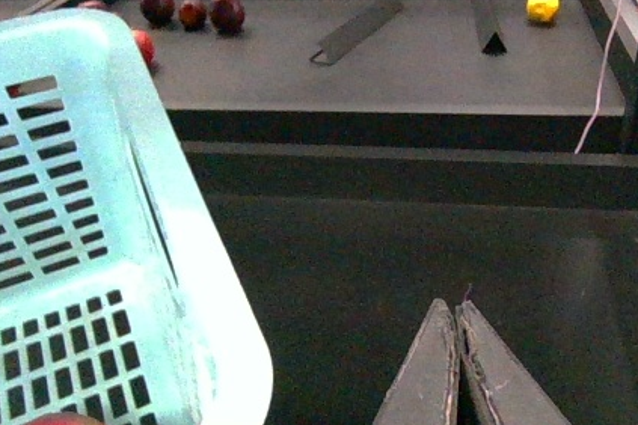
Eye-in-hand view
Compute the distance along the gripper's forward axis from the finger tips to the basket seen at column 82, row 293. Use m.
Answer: 0.252 meters
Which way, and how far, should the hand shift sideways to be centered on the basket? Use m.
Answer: Left: 0.235 meters
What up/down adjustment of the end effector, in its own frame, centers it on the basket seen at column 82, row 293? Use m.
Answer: Down: 0.207 meters
